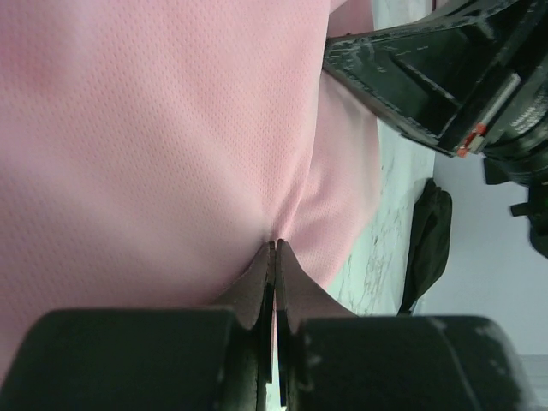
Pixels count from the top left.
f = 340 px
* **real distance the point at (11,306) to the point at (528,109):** 0.25 meters
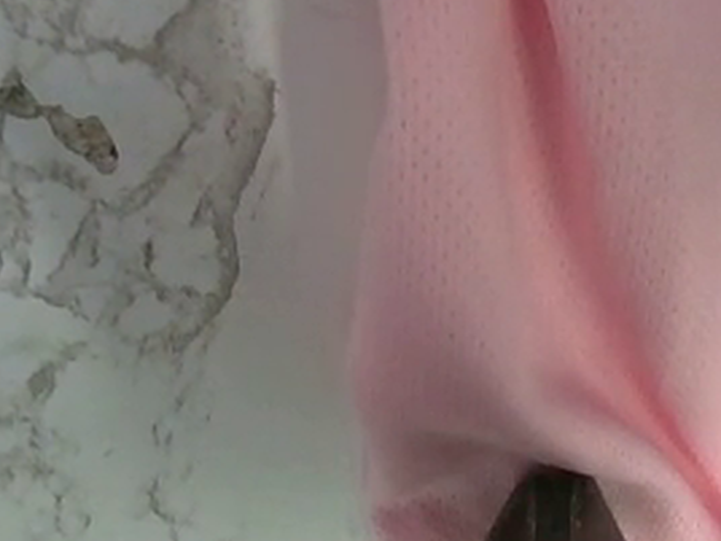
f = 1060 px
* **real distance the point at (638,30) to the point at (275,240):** 0.05 meters
